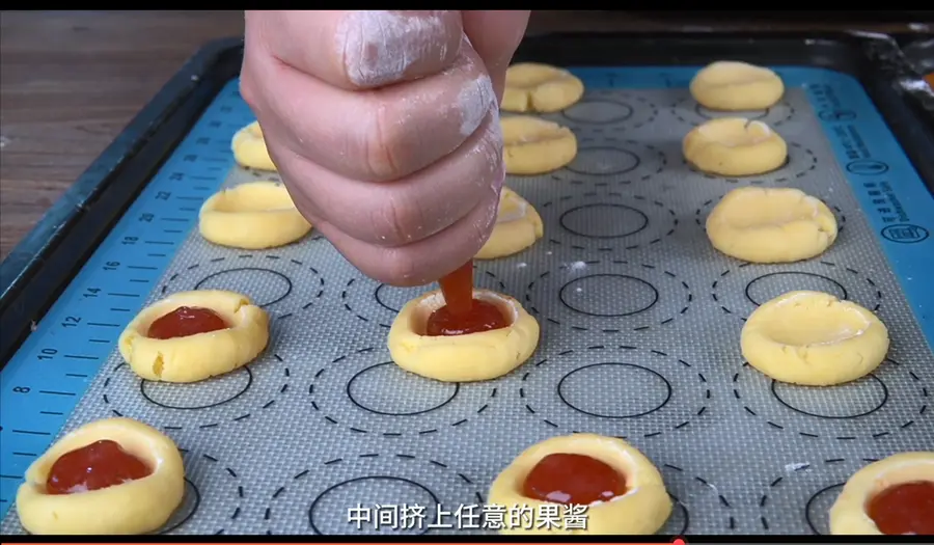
Question: What's the real length of the indented dough ball seen at (599, 514), longest dimension?
A) 2.2 cm
B) 3.1 cm
C) 4.3 cm
D) 6.0 cm
Answer: C

Question: What depth does the camera see the indented dough ball seen at (599, 514) at?
A) 37.9 cm
B) 58.6 cm
Answer: A

